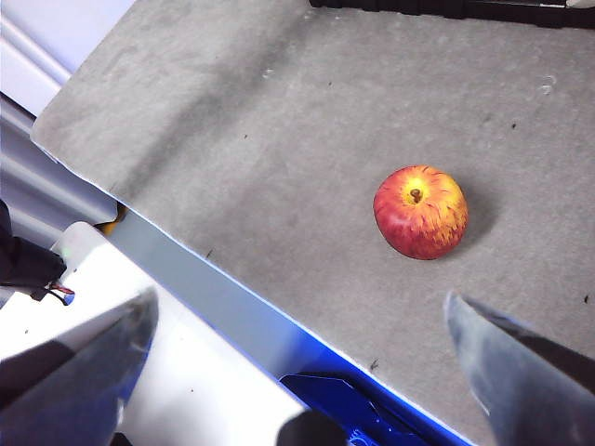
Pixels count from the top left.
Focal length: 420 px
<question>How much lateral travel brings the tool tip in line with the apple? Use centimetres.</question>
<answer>8.6 centimetres right, roughly.</answer>
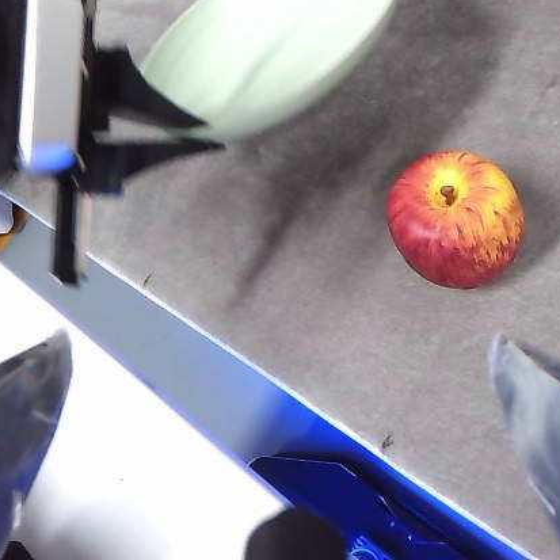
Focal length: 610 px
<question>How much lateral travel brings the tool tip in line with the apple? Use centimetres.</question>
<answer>8.7 centimetres right, roughly.</answer>
